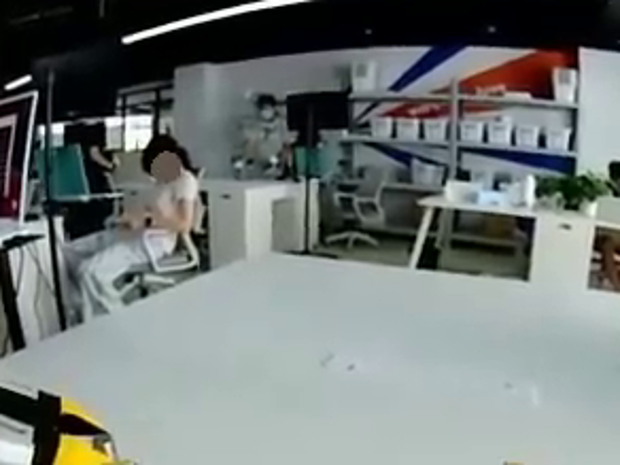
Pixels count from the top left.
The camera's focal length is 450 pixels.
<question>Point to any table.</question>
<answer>x=398, y=385</answer>
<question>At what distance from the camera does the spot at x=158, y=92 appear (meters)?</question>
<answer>6.25 m.</answer>
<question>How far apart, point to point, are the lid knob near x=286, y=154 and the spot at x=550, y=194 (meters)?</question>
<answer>Not in the image.</answer>
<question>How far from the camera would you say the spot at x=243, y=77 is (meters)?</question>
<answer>6.34 m.</answer>
